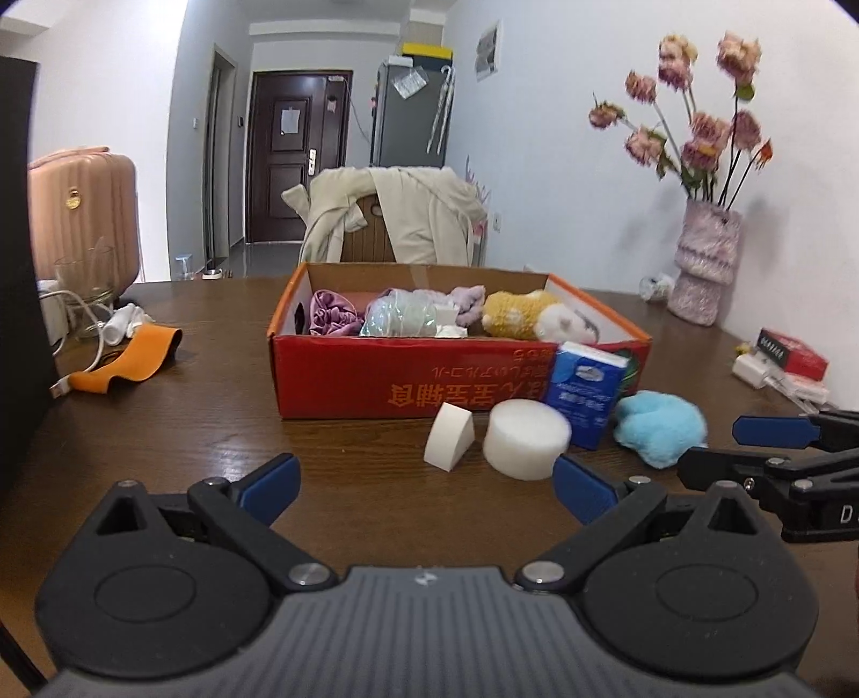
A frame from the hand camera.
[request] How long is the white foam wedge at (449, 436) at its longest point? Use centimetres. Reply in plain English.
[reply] In the real world, the longest dimension of the white foam wedge at (449, 436) is about 4.3cm.
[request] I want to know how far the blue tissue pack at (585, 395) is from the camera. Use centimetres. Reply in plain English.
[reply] The camera is separated from the blue tissue pack at (585, 395) by 27.4cm.
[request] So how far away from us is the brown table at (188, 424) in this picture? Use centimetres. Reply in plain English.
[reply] From where the picture was taken, the brown table at (188, 424) is about 26.5cm away.
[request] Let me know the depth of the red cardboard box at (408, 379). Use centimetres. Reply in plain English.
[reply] The red cardboard box at (408, 379) lies at roughly 28.6cm from the camera.
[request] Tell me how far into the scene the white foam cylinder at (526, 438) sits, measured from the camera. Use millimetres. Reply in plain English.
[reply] The camera is separated from the white foam cylinder at (526, 438) by 247mm.
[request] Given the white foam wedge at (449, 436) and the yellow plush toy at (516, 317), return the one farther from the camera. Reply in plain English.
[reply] Of the white foam wedge at (449, 436) and the yellow plush toy at (516, 317), the one with the larger depth is the yellow plush toy.
